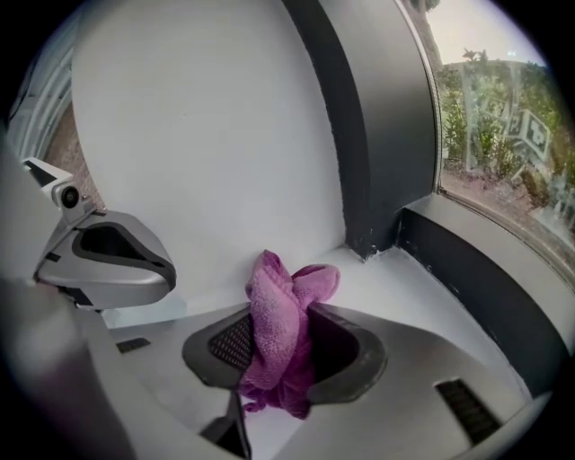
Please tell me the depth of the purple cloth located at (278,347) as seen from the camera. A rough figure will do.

About 6 cm from the camera.

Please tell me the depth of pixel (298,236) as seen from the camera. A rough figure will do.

About 15 cm from the camera.

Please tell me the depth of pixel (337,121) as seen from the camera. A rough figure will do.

About 9 cm from the camera.

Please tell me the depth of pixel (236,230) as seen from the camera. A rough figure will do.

About 13 cm from the camera.

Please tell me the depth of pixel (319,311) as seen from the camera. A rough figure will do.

About 8 cm from the camera.

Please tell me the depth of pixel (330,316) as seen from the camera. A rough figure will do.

About 7 cm from the camera.

